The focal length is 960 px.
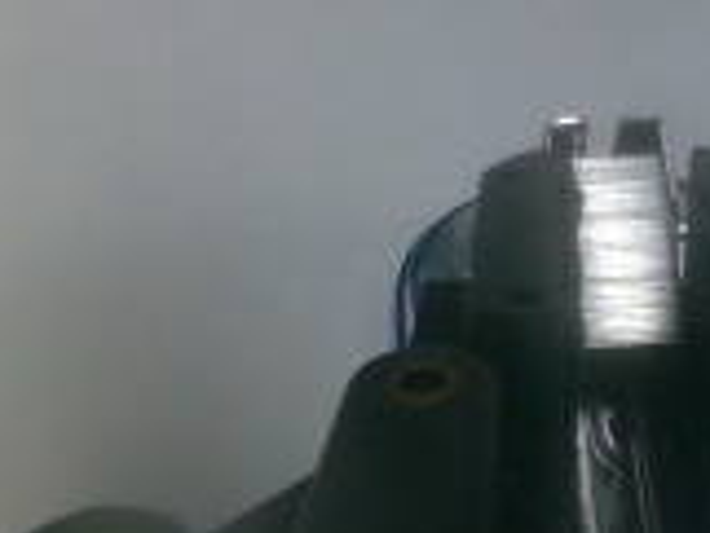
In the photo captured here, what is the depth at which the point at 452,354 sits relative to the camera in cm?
7.4

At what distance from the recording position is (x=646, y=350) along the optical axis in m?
0.088

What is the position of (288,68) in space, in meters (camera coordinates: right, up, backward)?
(-0.011, 0.035, -0.172)

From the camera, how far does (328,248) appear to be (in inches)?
6.14

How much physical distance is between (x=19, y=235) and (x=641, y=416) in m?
0.113

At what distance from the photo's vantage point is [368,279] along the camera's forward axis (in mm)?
153

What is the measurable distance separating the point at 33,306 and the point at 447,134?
70mm

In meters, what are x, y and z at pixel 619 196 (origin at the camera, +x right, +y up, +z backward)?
(0.027, 0.007, -0.097)

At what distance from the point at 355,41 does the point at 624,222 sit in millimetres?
90

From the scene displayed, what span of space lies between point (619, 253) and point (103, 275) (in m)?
0.093

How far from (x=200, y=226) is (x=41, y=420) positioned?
36 mm

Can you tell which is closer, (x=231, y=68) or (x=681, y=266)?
(x=681, y=266)

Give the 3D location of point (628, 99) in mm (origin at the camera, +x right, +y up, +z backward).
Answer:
(47, 29, -159)

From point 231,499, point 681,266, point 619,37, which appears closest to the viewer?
point 681,266

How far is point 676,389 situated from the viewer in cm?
8.7

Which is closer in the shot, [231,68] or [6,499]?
[6,499]

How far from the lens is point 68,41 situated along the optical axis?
181 millimetres

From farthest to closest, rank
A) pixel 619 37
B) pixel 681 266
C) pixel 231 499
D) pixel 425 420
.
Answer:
pixel 619 37
pixel 231 499
pixel 681 266
pixel 425 420

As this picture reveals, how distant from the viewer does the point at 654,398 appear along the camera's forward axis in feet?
0.285

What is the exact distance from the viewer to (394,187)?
0.159 metres

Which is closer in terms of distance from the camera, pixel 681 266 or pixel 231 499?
pixel 681 266

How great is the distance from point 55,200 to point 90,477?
47mm

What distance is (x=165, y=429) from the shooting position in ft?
0.486
